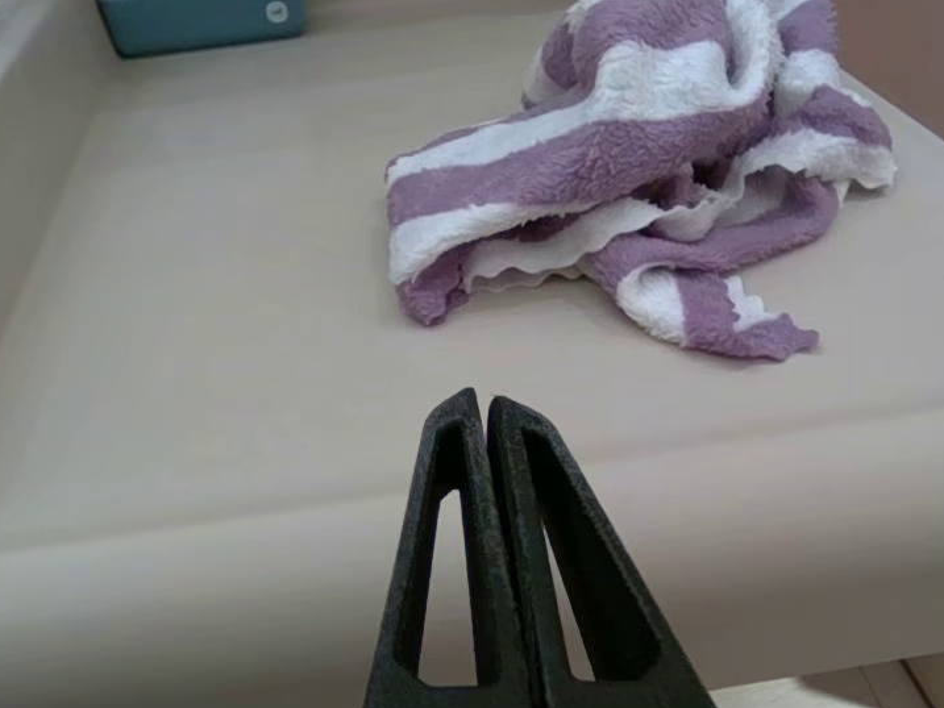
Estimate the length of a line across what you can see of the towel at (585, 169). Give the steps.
Real size ≈ 18.5 cm
Edges: (387, 169), (895, 169)
Size in the image = 895 - 387 = 508 px
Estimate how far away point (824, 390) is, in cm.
24.4
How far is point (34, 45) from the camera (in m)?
0.361
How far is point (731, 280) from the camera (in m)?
0.274
